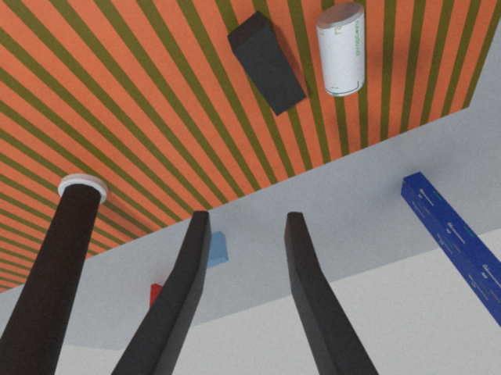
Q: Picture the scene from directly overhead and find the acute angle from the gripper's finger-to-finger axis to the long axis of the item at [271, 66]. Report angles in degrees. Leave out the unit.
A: 56
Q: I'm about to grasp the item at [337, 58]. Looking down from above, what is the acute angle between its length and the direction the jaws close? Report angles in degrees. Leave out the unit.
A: 69
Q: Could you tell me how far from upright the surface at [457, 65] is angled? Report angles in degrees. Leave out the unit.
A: 90
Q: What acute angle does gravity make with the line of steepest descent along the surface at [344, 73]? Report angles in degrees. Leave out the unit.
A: 71
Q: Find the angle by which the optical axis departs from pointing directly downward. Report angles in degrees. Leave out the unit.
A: 50
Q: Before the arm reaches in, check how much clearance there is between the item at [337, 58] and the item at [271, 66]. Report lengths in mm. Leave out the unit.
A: 43
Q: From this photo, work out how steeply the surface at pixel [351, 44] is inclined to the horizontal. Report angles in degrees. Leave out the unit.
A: 5
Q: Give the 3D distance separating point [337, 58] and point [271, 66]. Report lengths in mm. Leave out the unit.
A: 105
